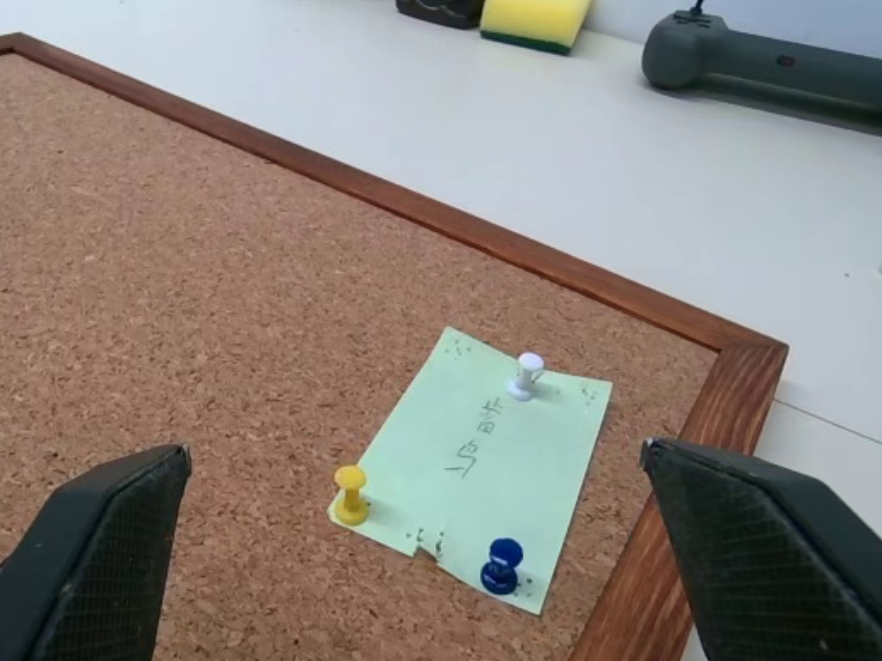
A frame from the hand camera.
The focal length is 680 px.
I'm about to grab the green note. How wide is it? Roughly is fine.
2 inches

Range to the green note? Roughly is fine.
7 inches

